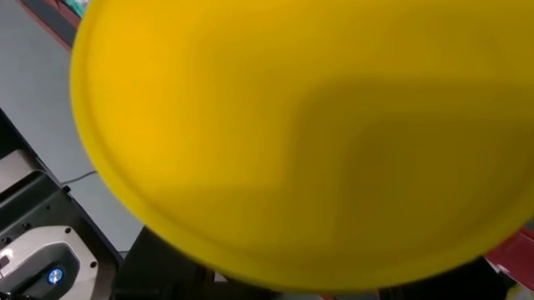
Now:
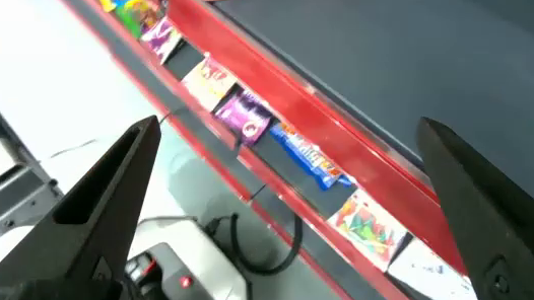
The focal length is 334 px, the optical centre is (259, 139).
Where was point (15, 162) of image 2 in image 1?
[32, 169]
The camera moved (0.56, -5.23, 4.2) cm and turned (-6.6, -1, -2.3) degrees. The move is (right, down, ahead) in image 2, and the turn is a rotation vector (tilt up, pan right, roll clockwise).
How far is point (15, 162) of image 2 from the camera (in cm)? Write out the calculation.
Match in image 1: (32, 169)
Lens distortion: small
With the camera's turn undone = (32, 169) rotated by (6.6, 1, 2.3) degrees = (41, 121)
Parallax in y = 121 - 162 = -41 px
Pixels from centre = 121 - 139 = -18 px
Depth = (focal length * move down - pixels from centre * move ahead) / parallax = (334 * (-5.23) - (-18) * 4.2) / (-41) = (-1746.82 - (-75.6)) / (-41) = -1671.22 / (-41) = 40.8 cm
